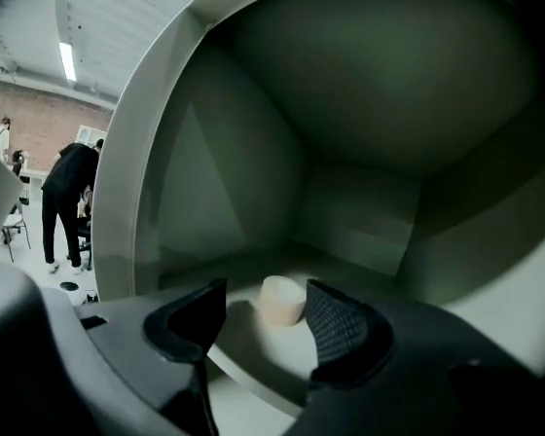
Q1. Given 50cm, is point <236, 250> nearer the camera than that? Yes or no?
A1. Yes

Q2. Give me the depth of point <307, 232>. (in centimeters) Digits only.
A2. 39.9

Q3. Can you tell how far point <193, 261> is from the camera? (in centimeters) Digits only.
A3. 14.5

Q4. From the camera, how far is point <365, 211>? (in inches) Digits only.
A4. 12.9

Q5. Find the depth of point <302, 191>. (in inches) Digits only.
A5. 14.5

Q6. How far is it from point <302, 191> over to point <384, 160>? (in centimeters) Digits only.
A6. 20.0

